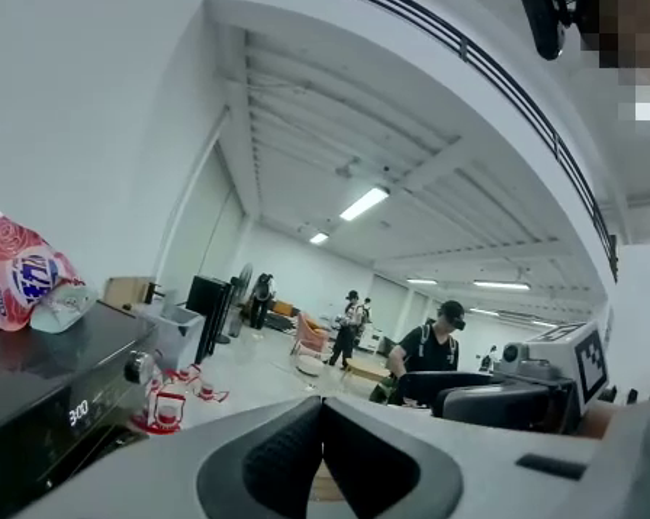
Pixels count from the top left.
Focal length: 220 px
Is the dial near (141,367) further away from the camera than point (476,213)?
No.

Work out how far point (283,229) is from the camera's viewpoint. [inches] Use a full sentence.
From the lens, point (283,229) is about 210.8 in away.

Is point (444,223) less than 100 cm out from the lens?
No.

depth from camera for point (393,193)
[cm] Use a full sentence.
The distance from the camera to point (393,193) is 256.9 cm.

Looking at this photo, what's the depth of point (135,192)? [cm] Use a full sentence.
Measured from the camera, point (135,192) is 108.8 cm away.

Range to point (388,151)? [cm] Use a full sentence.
Along the camera's viewing axis, point (388,151) is 214.7 cm out.

